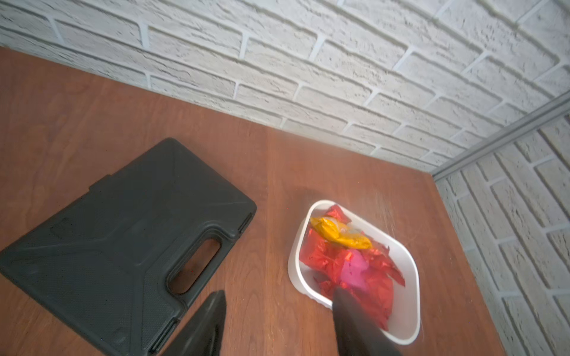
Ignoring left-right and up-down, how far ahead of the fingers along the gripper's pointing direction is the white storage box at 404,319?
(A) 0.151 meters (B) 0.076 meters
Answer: (A)
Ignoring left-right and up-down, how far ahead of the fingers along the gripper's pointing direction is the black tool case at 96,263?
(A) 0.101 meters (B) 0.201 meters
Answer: (A)
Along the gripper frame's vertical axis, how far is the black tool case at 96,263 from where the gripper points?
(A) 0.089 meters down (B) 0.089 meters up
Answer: (A)
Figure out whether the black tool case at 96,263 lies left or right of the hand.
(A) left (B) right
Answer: (A)
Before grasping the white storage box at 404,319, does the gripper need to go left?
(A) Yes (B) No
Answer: (B)
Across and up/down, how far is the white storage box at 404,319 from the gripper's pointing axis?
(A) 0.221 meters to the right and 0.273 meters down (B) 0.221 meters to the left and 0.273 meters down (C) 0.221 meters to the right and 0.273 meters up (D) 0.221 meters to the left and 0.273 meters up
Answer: (A)
